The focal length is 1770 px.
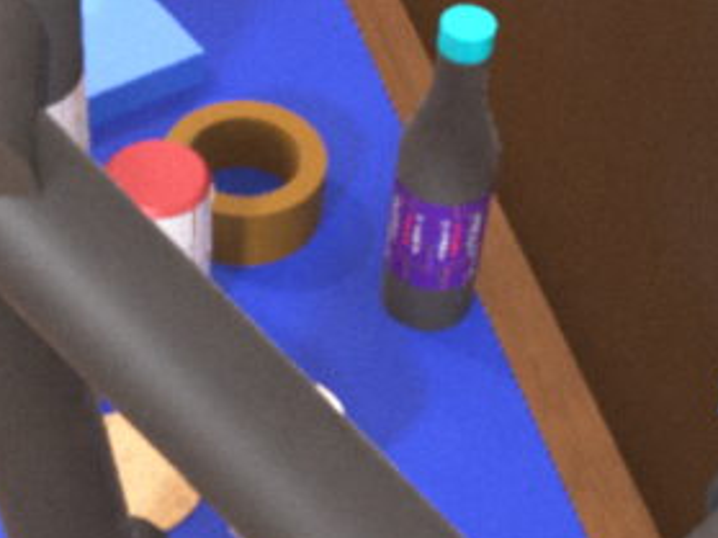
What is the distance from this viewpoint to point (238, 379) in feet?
1.96

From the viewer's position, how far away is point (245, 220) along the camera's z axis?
3.716 feet

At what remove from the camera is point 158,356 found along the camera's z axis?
0.59 m

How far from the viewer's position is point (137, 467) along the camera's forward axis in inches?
41.15

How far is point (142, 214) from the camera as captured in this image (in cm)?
60.9

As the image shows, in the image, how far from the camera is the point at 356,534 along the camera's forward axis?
1.981ft
